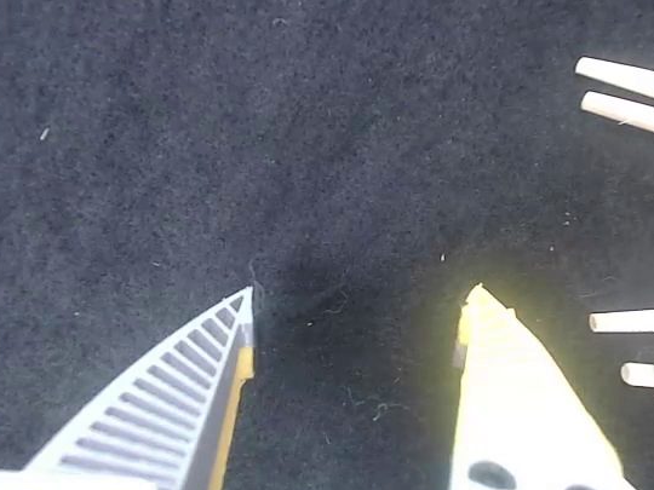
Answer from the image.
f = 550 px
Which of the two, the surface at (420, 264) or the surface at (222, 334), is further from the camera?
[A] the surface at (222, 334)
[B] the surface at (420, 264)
B
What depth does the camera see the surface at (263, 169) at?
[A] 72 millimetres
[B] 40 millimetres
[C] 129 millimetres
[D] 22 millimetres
C
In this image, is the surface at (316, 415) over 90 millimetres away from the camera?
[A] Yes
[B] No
A
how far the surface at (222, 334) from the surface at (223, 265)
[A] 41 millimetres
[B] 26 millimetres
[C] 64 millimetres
B
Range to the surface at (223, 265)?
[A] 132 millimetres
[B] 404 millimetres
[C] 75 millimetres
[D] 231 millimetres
A
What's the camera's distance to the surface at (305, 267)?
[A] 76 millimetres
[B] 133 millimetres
B
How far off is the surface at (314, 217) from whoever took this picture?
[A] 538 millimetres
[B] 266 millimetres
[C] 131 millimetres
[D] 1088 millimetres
C
